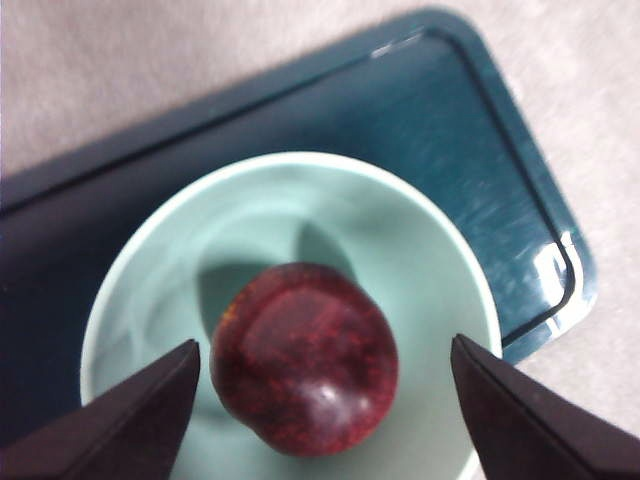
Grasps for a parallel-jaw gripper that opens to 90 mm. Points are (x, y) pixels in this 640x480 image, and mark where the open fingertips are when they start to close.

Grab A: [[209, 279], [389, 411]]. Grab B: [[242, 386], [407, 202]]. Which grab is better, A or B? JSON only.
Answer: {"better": "A", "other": "finger_hits_object"}

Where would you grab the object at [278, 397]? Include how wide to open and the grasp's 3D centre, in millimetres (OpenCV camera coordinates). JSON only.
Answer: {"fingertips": [[225, 451], [367, 258]], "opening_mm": 81, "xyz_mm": [-9, 38, 159]}

